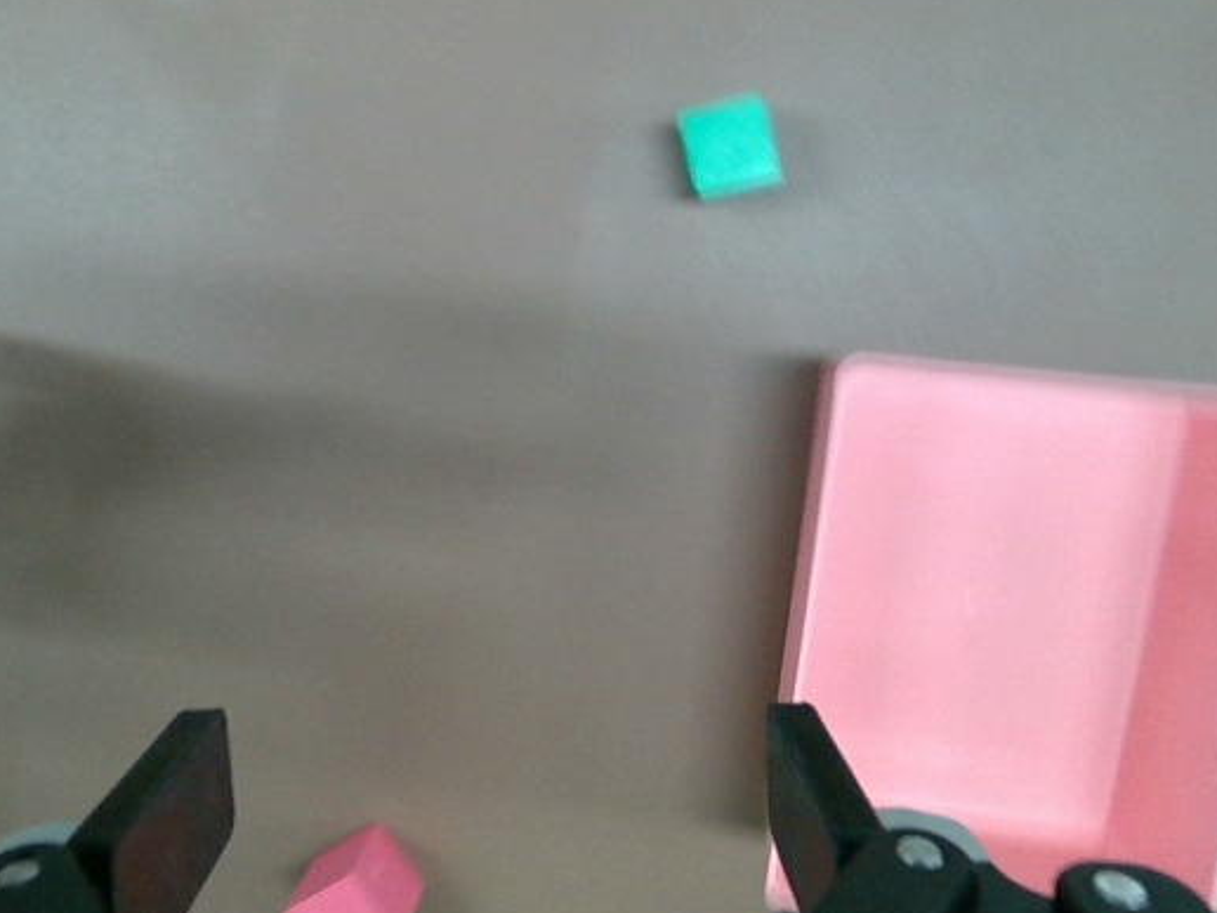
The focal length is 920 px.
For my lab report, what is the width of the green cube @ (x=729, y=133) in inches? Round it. 2 in.
